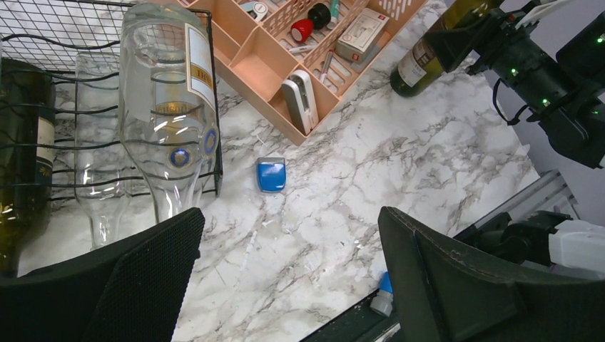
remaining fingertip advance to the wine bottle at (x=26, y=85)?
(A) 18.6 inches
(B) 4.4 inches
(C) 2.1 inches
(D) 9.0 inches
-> D
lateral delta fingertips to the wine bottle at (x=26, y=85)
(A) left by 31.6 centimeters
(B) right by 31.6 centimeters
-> A
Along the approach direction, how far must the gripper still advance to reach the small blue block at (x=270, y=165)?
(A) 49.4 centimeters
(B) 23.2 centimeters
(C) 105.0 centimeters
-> B
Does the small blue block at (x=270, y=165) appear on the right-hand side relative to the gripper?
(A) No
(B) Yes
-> A
